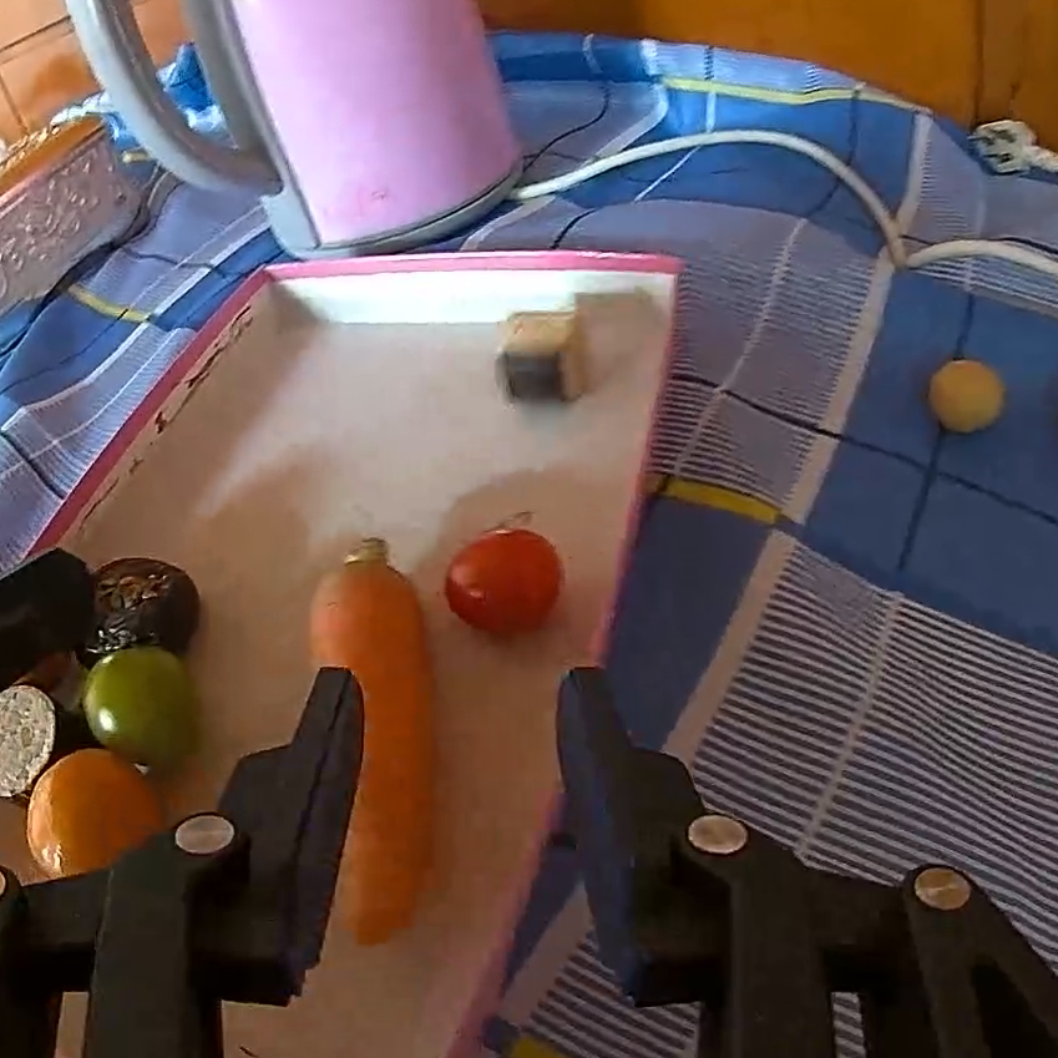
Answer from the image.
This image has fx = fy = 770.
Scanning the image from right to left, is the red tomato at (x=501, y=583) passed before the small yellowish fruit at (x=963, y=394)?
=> no
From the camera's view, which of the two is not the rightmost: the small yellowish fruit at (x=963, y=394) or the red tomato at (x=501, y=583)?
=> the red tomato
